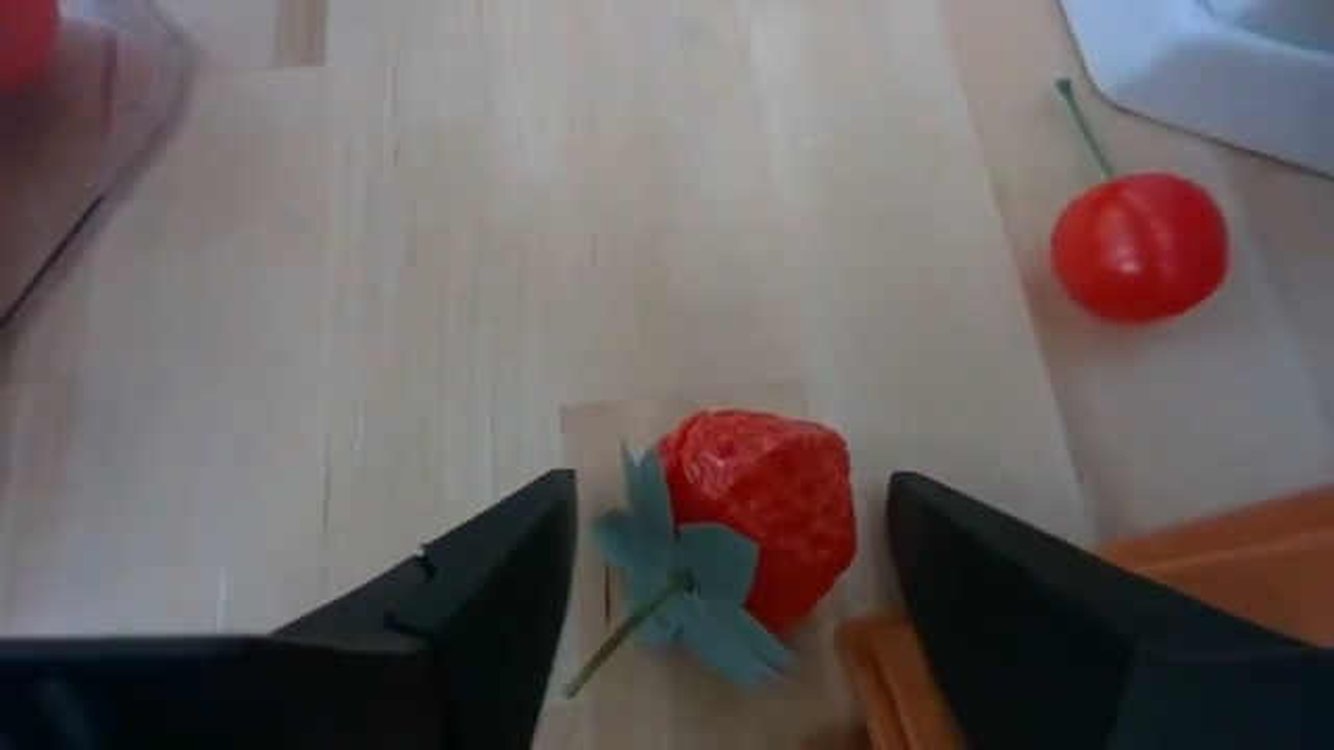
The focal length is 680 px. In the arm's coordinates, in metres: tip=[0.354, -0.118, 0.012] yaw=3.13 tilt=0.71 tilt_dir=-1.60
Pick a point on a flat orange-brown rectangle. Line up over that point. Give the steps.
Flat orange-brown rectangle: at (1230, 553)
Going straight down, the gripper lands at: (735, 499)
Error right in the image ≈ 0.070 m
Error up in the image ≈ -0.009 m
Image right, in the arm's axes = (cos(yaw), sin(yaw)) = (cos(3.13), sin(3.13)) = (-1.000, 0.012)
Image up, in the arm's axes = (-sin(yaw), cos(yaw)) = (-0.012, -1.000)
Move = error right × image right + error up × image up = 0.070 × (-1.000, 0.012) + (-0.009) × (-0.012, -1.000) = (-0.070, 0.010) m
Goal = tip + move = (0.354, -0.118) + (-0.070, 0.010) = (0.284, -0.108) m
Distance to move = √((-0.070)² + 0.010²) = 0.071 m
Already lined up (within 0.02 m)? 0.071 ≥ 0.02, so no
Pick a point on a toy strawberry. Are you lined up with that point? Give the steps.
Toy strawberry: at (761, 511)
Going straight down, the gripper lands at: (735, 499)
Error right in the image ≈ 0.001 m
Error up in the image ≈ -0.005 m
Image right, in the arm's axes = (cos(yaw), sin(yaw)) = (cos(3.13), sin(3.13)) = (-1.000, 0.012)
Image up, in the arm's axes = (-sin(yaw), cos(yaw)) = (-0.012, -1.000)
Move = error right × image right + error up × image up = 0.001 × (-1.000, 0.012) + (-0.005) × (-0.012, -1.000) = (-0.001, 0.005) m
Goal = tip + move = (0.354, -0.118) + (-0.001, 0.005) = (0.353, -0.113) m
Distance to move = √((-0.001)² + 0.005²) = 0.005 m
Lined up (within 0.02 m)? 0.005 < 0.02, so yes
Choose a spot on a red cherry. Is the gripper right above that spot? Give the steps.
Red cherry: at (1137, 246)
Going straight down, the gripper lands at: (735, 499)
Error right in the image ≈ 0.065 m
Error up in the image ≈ 0.038 m
Image right, in the arm's axes = (cos(yaw), sin(yaw)) = (cos(3.13), sin(3.13)) = (-1.000, 0.012)
Image up, in the arm's axes = (-sin(yaw), cos(yaw)) = (-0.012, -1.000)
Move = error right × image right + error up × image up = 0.065 × (-1.000, 0.012) + 0.038 × (-0.012, -1.000) = (-0.065, -0.037) m
Goal = tip + move = (0.354, -0.118) + (-0.065, -0.037) = (0.289, -0.155) m
Distance to move = √((-0.065)² + (-0.037)²) = 0.075 m
Lined up (within 0.02 m)? 0.075 ≥ 0.02, so no
